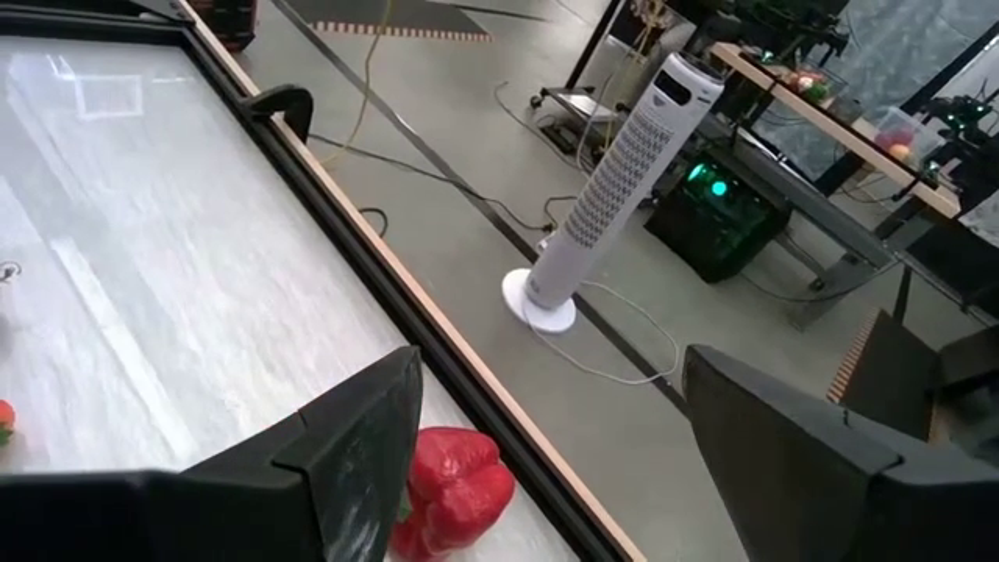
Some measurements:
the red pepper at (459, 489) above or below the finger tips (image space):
below
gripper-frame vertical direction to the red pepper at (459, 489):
down
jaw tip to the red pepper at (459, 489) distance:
20 centimetres
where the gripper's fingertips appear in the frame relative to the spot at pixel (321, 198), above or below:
below
